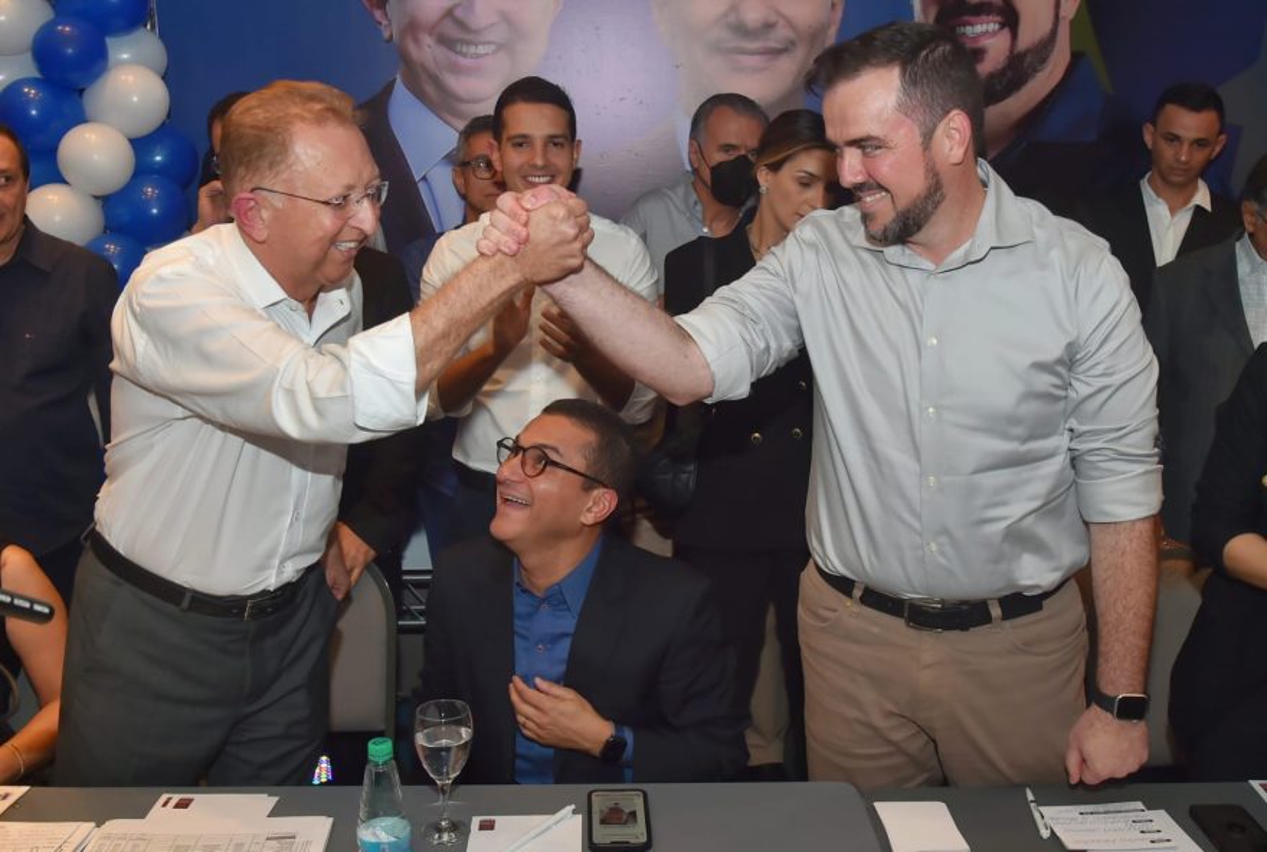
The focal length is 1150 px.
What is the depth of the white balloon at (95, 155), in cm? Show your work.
Edge pixels: (56, 159), (135, 159)
Physical size ~ 29.8 cm
Size in the image = 135 - 56 = 79 px
Distance from the camera = focal length * physical size / size in the image = 1150 * 29.8 / 79 = 433.8 cm
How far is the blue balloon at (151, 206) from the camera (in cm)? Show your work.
Edge pixels: (102, 210), (190, 210)
Physical size ~ 34.2 cm
Size in the image = 190 - 102 = 88 px
Distance from the camera = focal length * physical size / size in the image = 1150 * 34.2 / 88 = 446.9 cm
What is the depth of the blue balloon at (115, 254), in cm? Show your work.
Edge pixels: (94, 238), (129, 278)
Physical size ~ 20.1 cm
Size in the image = sqrt((129 - 94)**2 + (278 - 238)**2) = 53 px
Distance from the camera = focal length * physical size / size in the image = 1150 * 20.1 / 53 = 436.1 cm
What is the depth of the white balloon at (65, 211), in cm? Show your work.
Edge pixels: (28, 194), (103, 231)
Physical size ~ 31.7 cm
Size in the image = sqrt((103 - 28)**2 + (231 - 194)**2) = 84 px
Distance from the camera = focal length * physical size / size in the image = 1150 * 31.7 / 84 = 434.0 cm
